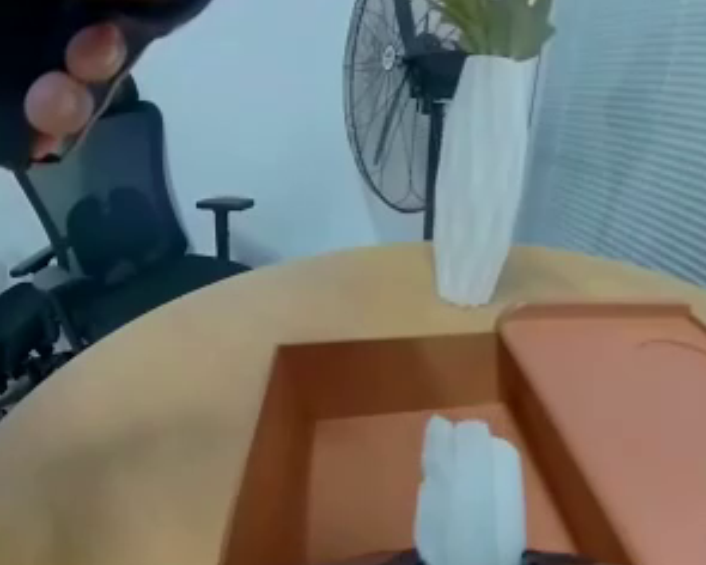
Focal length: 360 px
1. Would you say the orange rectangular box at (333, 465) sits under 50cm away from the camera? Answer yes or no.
Yes
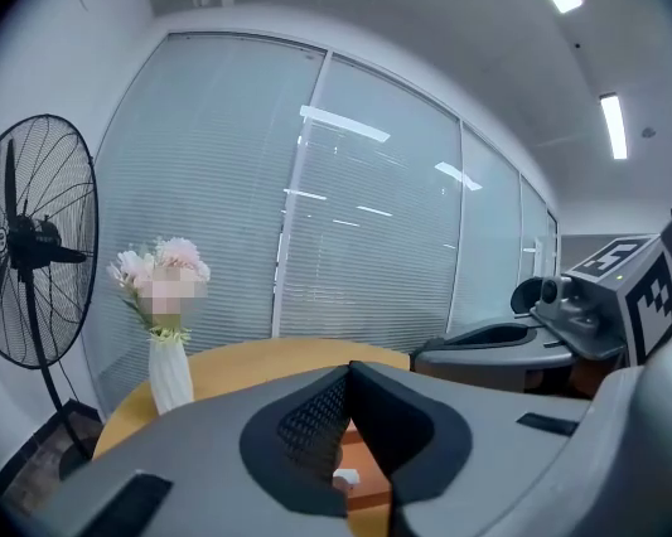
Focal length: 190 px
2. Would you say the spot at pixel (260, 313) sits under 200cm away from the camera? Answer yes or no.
Yes
